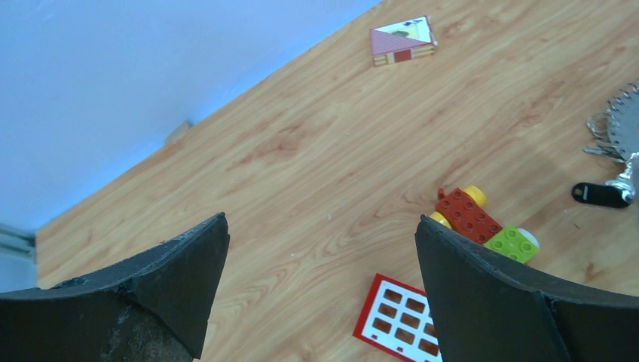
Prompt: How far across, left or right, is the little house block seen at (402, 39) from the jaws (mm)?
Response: Close to 116 mm right.

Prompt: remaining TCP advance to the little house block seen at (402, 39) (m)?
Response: Approximately 0.39 m.

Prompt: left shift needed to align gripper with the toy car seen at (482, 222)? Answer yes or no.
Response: No.

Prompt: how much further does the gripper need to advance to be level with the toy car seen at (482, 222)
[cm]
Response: Looks like 9 cm.

